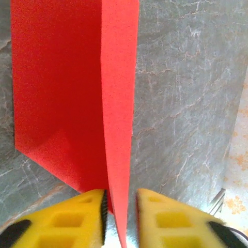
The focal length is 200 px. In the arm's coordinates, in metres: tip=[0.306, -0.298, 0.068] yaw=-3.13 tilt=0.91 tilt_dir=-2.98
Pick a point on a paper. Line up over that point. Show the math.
Paper: pixel (70, 93)
Where the gripper would land: (115, 196)
Error right in the image ≈ -0.004 m
Error up in the image ≈ 0.047 m
Image right, in the arm's axes = (cos(yaw), sin(yaw)) = (cos(-3.13), sin(-3.13)) = (-1.000, -0.012)
Image up, in the arm's axes = (-sin(yaw), cos(yaw)) = (0.012, -1.000)
Move = error right * image right + error up * image up = -0.004 * (-1.000, -0.012) + 0.047 * (0.012, -1.000) = (0.005, -0.047) m
Target = tip + move = (0.306, -0.298) + (0.005, -0.047) = (0.311, -0.345) m
Distance to move = sqrt(0.005^2 + (-0.047)^2) = 0.047 m
Already lined up (within 0.02 m)? 0.047 >= 0.02, so no
